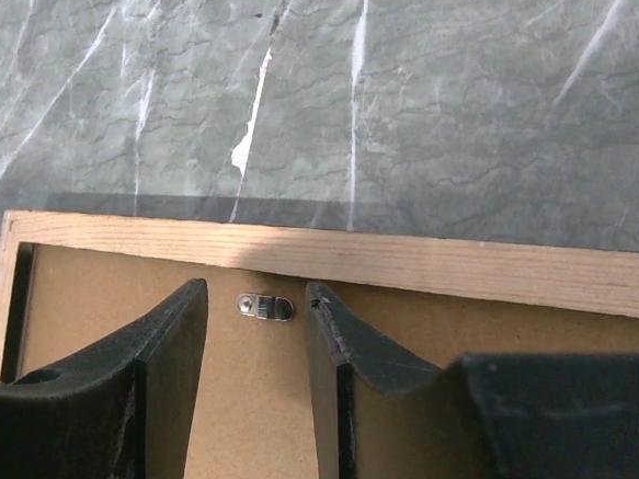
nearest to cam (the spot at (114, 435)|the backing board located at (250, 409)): The spot at (114, 435)
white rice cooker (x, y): White rice cooker not visible
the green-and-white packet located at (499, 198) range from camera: Not found
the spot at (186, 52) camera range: 20.0 cm
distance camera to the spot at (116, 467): 6.4 cm
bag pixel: Not visible
